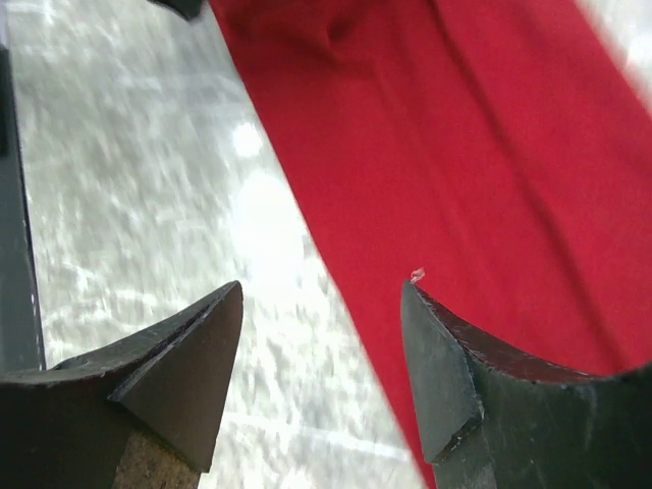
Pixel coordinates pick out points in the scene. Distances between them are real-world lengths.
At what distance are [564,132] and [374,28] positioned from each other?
0.571 feet

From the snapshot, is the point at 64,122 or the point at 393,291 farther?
the point at 64,122

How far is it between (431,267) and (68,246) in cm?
32.7

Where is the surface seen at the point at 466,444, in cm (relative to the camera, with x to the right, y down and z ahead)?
(2.5, 3.8, 7.4)

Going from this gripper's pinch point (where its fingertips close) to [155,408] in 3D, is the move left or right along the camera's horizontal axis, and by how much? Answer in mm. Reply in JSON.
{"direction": "left", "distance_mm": 30}

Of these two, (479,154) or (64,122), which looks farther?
(64,122)

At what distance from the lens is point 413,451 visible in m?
0.292

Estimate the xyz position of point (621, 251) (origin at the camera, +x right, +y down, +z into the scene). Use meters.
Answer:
(0.201, 0.006, 0.277)

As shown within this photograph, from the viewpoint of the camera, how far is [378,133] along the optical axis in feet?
1.056

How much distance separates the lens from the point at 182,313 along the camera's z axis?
0.112 m

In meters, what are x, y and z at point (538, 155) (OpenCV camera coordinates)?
(0.151, -0.064, 0.294)

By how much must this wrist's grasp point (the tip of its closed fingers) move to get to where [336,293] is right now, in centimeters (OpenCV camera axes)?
(0.8, 2.2, 16.7)

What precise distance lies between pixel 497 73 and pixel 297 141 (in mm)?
165

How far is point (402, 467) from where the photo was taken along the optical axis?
0.292 metres

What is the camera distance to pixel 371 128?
0.324 meters

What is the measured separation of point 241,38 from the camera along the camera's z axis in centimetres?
35.2

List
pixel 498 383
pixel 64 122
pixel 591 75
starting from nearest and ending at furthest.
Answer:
pixel 498 383 < pixel 591 75 < pixel 64 122

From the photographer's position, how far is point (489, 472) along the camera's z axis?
0.069 m

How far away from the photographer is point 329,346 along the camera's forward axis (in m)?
0.313

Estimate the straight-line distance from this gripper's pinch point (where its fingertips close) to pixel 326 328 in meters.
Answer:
0.173

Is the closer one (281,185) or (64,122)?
(281,185)

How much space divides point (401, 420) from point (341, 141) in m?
0.220

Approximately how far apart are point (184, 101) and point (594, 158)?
1.119ft

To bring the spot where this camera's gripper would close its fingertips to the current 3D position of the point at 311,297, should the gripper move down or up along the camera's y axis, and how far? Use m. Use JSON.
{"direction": "down", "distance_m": 0.026}

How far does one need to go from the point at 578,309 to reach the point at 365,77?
24.0 centimetres

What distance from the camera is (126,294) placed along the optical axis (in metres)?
0.351

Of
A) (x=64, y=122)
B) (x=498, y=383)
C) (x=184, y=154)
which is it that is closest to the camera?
(x=498, y=383)
